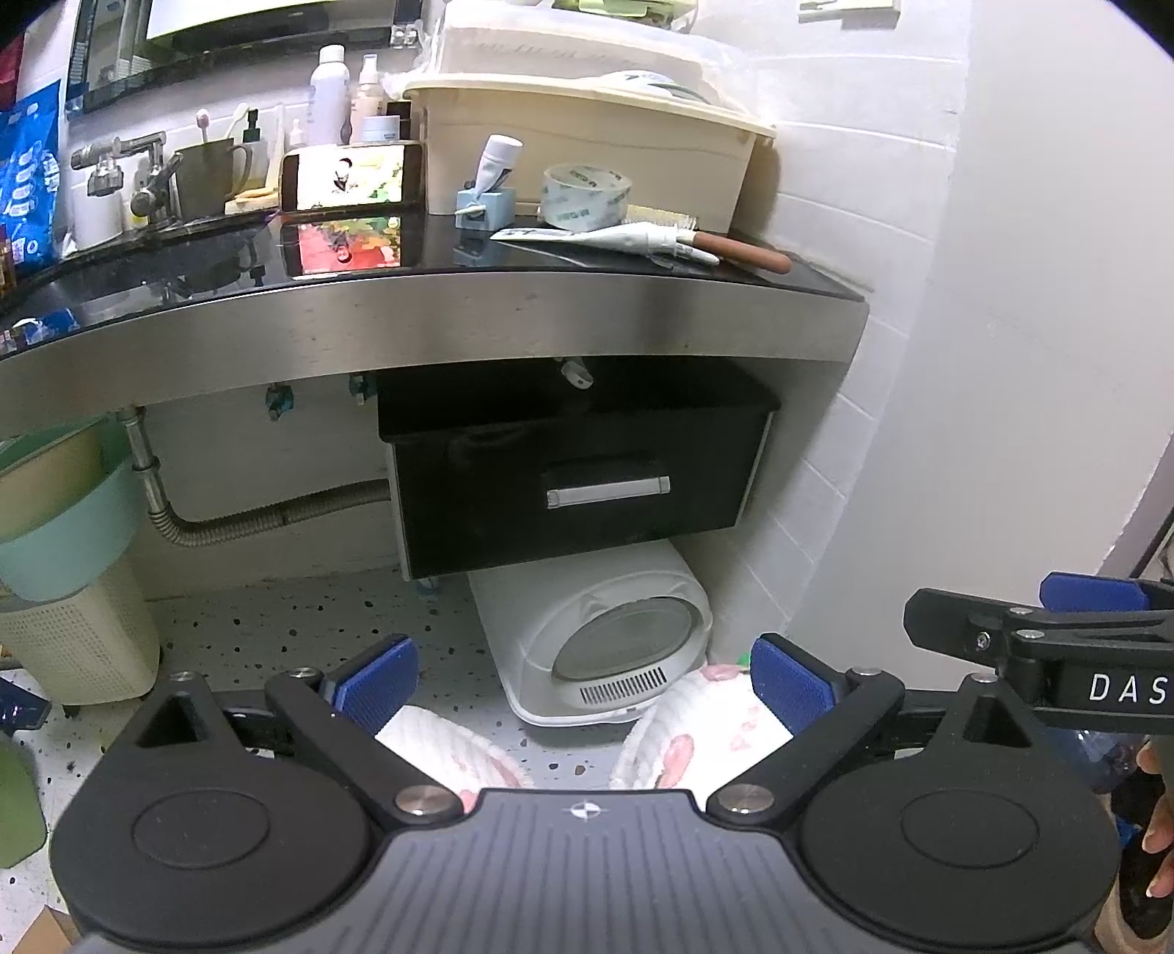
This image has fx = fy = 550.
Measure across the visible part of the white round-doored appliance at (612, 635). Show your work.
Actual span: about 34.1 cm
Edges: (493, 656), (711, 619)
Span in pixels = sqrt((711 - 493)^2 + (656 - 619)^2) = 221 px
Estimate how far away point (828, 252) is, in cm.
52.9
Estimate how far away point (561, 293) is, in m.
0.39
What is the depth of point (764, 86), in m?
0.54
